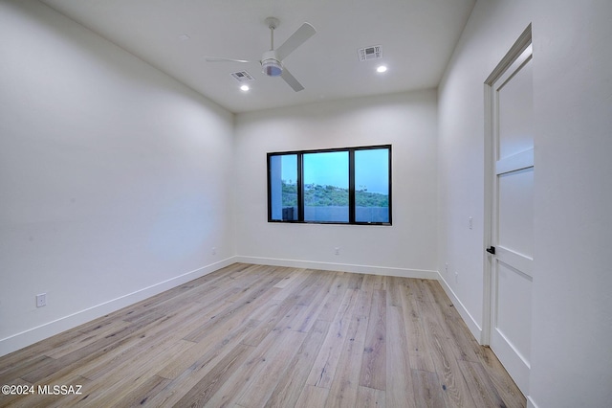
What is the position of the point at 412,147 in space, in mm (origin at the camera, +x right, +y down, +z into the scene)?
(1749, -917, 3998)

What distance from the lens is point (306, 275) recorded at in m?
4.16

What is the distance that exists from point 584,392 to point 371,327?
5.22 feet

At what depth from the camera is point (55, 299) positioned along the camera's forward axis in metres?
2.33

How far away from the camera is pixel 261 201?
4848 mm

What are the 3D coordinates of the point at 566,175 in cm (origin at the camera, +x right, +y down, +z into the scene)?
(120, -13, 112)

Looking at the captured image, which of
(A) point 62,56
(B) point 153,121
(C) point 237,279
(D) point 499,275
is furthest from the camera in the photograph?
(C) point 237,279

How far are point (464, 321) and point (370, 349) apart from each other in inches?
45.4

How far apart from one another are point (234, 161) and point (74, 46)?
9.16 feet

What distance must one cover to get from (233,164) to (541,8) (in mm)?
4610

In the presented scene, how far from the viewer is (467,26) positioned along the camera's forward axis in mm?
2441

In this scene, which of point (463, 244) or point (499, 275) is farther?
point (463, 244)

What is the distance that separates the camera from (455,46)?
9.21 ft

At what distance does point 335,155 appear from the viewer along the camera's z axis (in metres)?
4.49

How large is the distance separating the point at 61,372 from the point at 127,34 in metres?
3.20

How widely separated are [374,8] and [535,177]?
200 cm

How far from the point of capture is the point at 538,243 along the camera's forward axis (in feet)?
4.34

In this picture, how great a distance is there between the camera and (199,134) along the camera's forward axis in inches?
161

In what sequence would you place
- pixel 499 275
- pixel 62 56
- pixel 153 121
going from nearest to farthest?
pixel 499 275
pixel 62 56
pixel 153 121

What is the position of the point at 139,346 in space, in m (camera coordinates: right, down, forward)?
(-1.47, 1.25, 2.14)

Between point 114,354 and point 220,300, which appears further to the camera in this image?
point 220,300

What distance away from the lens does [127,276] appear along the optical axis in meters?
2.96

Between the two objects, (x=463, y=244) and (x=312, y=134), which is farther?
(x=312, y=134)
